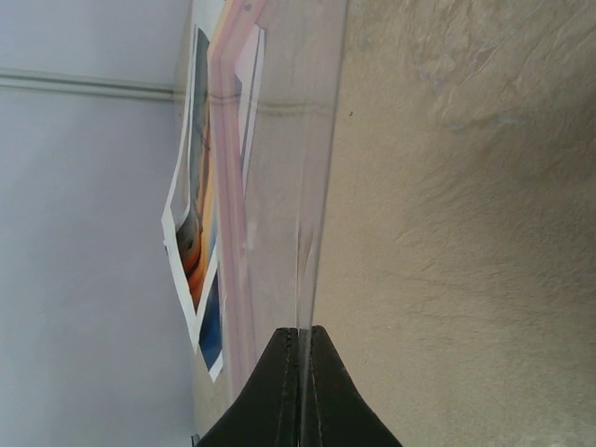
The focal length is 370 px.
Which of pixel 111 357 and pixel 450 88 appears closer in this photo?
pixel 450 88

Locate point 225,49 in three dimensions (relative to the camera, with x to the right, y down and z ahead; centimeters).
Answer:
(-6.4, -15.1, 31.9)

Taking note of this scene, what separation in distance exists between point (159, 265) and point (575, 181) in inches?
30.15

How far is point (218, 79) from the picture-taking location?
1.093 ft

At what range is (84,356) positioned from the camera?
68.2cm

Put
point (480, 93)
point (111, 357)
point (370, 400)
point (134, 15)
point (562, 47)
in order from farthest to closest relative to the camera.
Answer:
point (111, 357), point (134, 15), point (370, 400), point (480, 93), point (562, 47)

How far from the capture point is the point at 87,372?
680mm

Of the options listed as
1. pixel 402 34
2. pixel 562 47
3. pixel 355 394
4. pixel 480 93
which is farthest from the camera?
pixel 402 34

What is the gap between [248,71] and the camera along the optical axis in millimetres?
299

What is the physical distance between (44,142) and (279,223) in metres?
0.67

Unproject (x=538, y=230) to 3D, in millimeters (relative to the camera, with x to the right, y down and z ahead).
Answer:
(62, 2, 92)

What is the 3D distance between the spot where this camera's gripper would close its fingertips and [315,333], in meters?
0.01

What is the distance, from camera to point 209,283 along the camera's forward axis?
420 mm

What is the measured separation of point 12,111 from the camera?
0.68 m

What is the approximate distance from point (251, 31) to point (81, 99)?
0.61 metres

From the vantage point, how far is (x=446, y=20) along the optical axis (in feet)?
0.38

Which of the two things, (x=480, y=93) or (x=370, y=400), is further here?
(x=370, y=400)

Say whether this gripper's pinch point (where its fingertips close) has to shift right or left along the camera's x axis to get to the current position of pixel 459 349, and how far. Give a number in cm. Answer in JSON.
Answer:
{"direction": "right", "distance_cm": 5.2}

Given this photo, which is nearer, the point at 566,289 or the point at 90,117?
the point at 566,289

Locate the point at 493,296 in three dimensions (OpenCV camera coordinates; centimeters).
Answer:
(5.7, 2.2, 10.5)

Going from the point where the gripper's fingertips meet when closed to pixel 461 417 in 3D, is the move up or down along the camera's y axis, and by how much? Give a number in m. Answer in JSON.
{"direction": "down", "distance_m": 0.030}

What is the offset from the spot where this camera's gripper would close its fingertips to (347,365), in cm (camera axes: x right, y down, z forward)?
(2.4, 3.8, 8.4)

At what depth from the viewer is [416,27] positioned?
127 mm

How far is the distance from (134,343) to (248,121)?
59.8 centimetres

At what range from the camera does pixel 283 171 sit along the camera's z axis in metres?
0.24

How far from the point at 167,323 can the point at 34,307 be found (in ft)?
0.77

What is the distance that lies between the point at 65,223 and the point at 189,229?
0.896 feet
